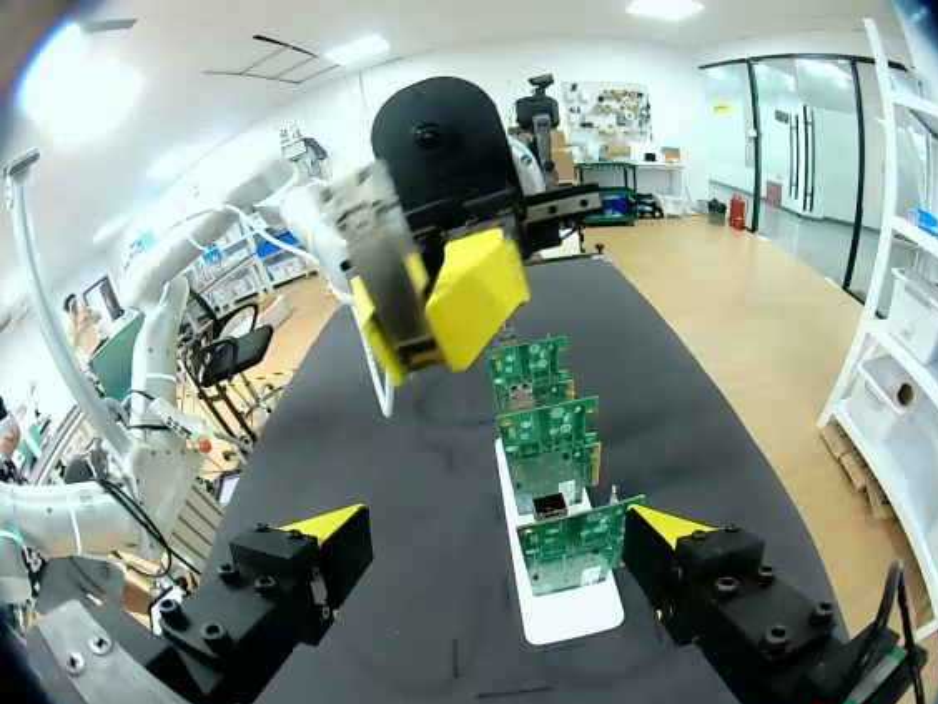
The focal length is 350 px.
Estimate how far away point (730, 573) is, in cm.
6.0
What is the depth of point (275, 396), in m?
1.808
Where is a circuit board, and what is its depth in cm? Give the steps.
Pixel: (529, 378)
Edge pixels: (493, 381), (563, 369)
Size in pixels = √((563 − 493)² + (381 − 369)²) = 71 px
Actual size ≈ 5.9 cm
Distance from the camera = focal length × actual size ÷ size in pixels = 350 × 5.9 ÷ 71 = 29.1 cm
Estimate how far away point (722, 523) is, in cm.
26.7
